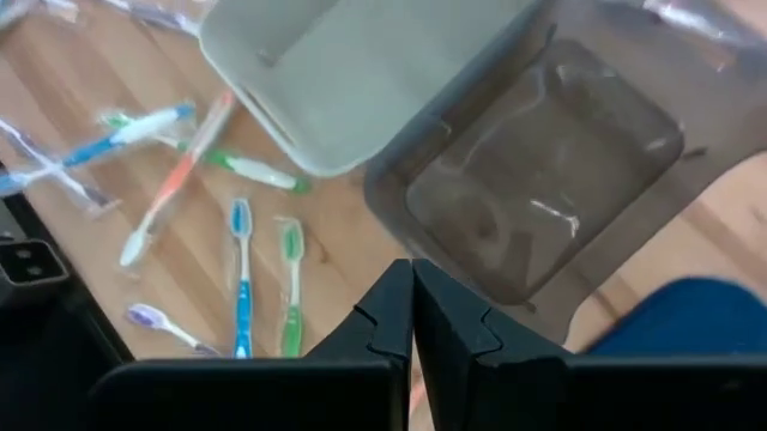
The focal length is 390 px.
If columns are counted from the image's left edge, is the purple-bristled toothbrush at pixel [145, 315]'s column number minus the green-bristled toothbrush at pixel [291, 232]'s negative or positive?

negative

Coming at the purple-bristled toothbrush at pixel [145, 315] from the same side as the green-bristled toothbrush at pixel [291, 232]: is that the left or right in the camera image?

right

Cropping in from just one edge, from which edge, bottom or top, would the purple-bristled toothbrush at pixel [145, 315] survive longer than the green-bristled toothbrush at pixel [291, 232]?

top

